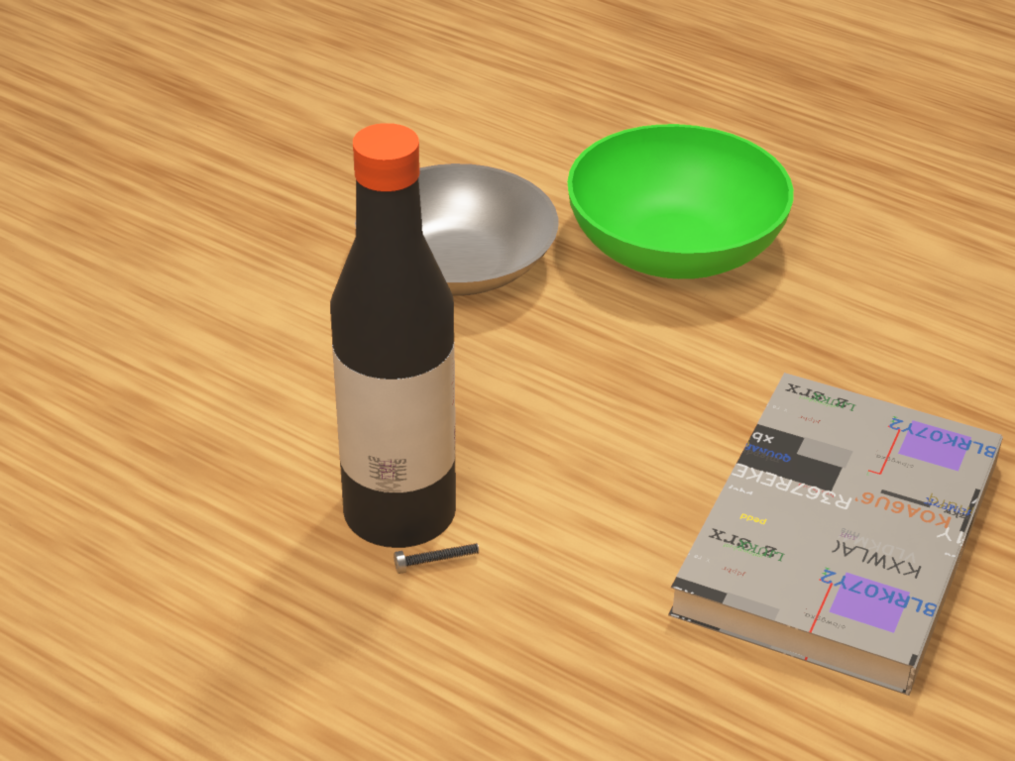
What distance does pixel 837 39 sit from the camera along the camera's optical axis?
4.532 feet

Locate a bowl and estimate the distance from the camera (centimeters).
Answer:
(679, 199), 121.4 centimeters

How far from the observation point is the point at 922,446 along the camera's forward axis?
101.5 cm

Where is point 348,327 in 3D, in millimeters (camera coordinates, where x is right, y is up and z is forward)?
(-75, 25, 898)

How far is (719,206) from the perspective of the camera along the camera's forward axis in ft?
3.96

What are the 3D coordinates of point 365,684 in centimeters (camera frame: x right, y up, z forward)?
(-6.9, -14.6, 91.3)

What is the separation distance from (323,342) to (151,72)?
331mm

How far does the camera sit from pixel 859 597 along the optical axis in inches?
36.66

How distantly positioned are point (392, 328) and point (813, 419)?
10.45 inches

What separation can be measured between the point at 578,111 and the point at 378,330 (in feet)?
1.50

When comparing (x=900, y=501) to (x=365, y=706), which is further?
(x=900, y=501)

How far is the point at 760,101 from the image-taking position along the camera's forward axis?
131.5cm

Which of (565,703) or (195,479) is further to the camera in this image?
(195,479)

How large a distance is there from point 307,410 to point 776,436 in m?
0.26

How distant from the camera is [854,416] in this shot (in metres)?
1.03

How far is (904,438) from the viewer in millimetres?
1020

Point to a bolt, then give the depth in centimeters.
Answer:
[432, 556], 96.8 centimeters

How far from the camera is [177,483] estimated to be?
101.8 centimetres

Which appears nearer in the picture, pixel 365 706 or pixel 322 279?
pixel 365 706
